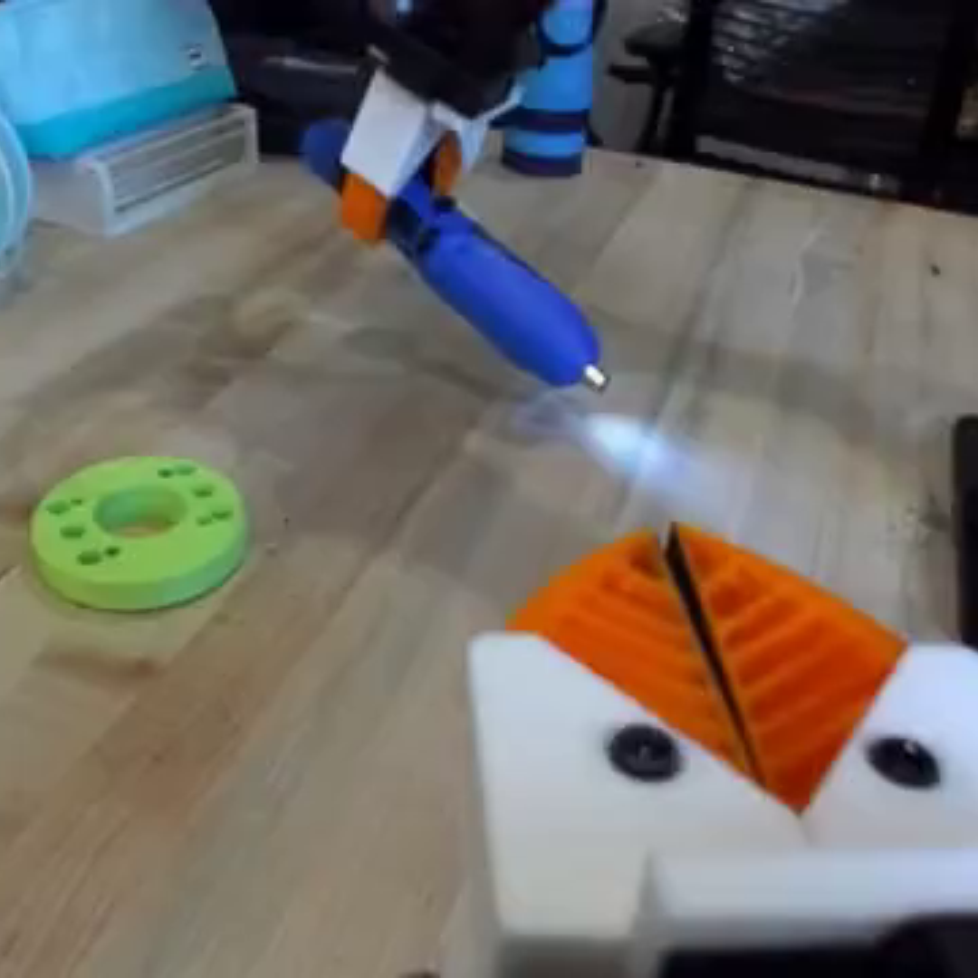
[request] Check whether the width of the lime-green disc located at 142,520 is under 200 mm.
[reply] yes
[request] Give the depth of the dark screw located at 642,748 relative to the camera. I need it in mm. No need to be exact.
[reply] Around 118 mm.
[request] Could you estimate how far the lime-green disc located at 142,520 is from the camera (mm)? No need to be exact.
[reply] Depth: 443 mm.
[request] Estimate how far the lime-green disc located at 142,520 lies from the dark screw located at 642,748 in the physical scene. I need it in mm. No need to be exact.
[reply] About 361 mm.
